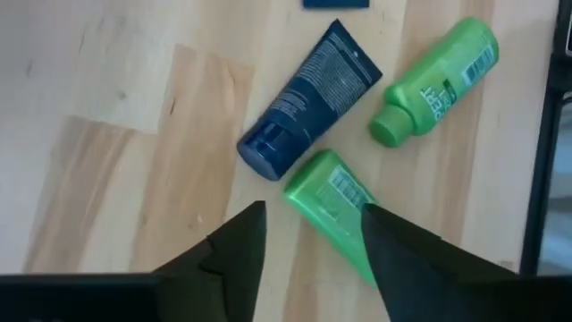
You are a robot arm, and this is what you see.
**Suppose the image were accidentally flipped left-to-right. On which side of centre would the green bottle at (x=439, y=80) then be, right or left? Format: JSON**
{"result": "left"}

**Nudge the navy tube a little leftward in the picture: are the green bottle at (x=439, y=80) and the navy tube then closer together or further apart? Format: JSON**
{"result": "further apart"}

